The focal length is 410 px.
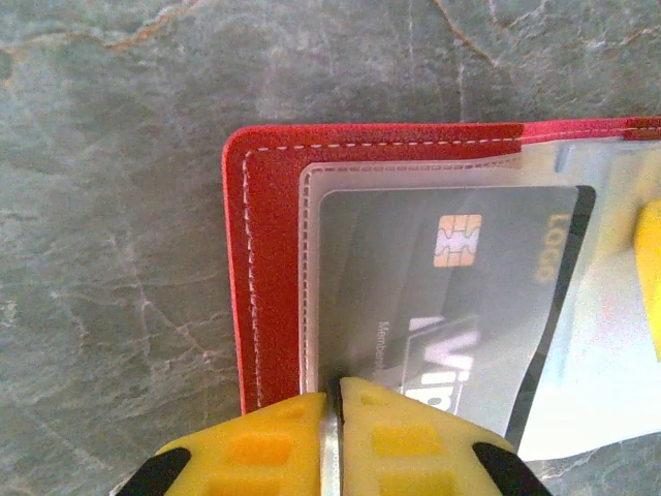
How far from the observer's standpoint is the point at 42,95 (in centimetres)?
6.2

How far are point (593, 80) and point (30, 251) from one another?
12.3 centimetres

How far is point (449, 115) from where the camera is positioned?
0.281 feet

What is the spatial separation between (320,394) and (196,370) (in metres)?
0.027

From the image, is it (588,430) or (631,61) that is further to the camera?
(588,430)

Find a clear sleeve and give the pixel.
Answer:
[311,269]

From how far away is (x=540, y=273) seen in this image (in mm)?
93

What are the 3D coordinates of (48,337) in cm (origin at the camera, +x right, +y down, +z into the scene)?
(-5.1, 1.6, 7.4)

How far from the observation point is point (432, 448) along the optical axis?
0.214 ft

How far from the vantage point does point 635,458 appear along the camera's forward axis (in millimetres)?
162

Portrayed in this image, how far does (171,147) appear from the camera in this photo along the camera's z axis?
0.070 m

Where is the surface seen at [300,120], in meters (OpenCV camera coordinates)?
(-0.005, -0.024, 0.076)

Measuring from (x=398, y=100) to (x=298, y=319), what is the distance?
48 millimetres

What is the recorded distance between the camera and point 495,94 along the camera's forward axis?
88 mm

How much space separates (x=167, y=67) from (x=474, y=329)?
0.081 meters

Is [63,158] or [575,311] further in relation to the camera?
[575,311]

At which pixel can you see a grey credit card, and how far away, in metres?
[444,300], 0.087 metres

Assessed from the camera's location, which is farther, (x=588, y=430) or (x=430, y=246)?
(x=588, y=430)

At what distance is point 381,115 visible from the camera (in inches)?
3.18

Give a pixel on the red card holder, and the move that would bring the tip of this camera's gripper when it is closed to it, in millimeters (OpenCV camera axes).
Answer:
(270,269), offset (-12, -31, -14)
